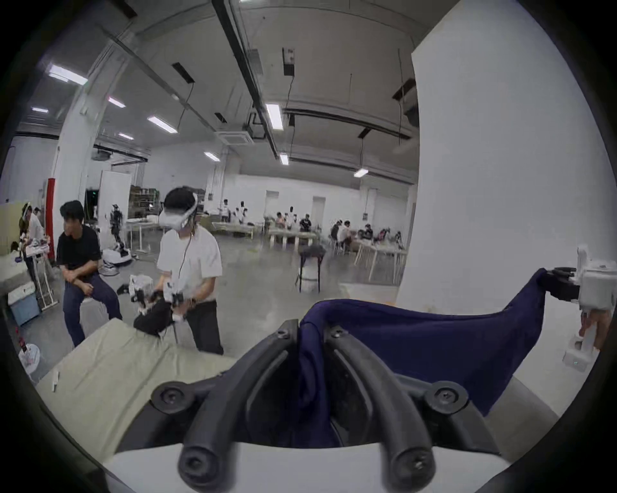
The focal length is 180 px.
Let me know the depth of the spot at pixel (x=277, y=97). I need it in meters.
It's roughly 4.353 meters from the lens.

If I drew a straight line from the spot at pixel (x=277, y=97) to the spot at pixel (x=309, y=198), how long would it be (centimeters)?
Straight line: 425.7 centimeters.

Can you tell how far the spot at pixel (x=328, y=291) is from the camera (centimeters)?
322.4 centimeters.

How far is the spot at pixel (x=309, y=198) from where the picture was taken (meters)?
It's roughly 7.603 meters from the lens.

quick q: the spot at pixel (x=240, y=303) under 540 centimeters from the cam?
Yes.

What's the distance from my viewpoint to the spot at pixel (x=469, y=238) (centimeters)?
70.2 centimeters.

